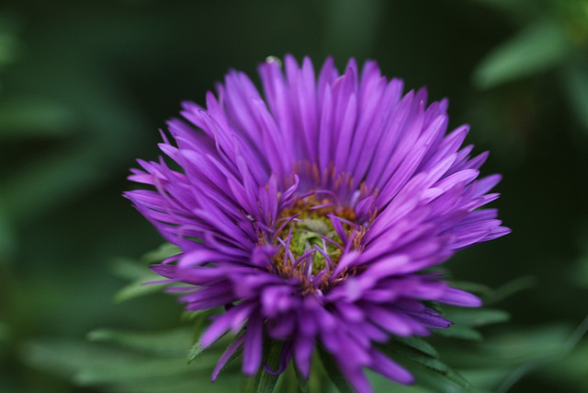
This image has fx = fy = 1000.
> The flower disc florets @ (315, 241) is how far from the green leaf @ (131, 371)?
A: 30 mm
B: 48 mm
A
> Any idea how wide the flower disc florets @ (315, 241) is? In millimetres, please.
11 mm
